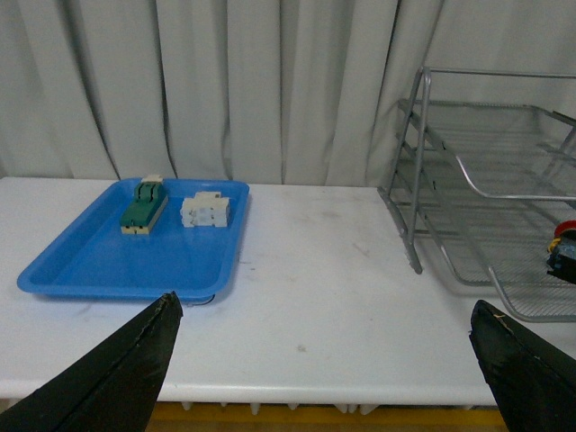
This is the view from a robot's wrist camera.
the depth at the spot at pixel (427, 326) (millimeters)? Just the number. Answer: 434
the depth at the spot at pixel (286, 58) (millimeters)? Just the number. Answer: 601
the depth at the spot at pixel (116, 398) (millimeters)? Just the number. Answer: 71
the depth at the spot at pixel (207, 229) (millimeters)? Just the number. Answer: 601
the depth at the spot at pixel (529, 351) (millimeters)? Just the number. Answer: 77
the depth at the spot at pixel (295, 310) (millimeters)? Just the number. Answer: 451
